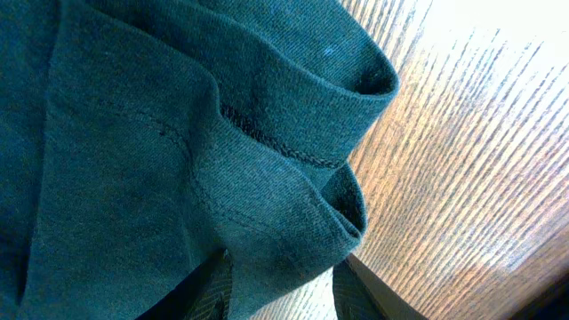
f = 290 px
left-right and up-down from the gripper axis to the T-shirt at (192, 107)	0.9 in left; 2.0 in up
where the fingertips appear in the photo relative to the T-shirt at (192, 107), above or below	below
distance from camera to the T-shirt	3.0 in
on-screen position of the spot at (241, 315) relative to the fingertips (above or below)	below
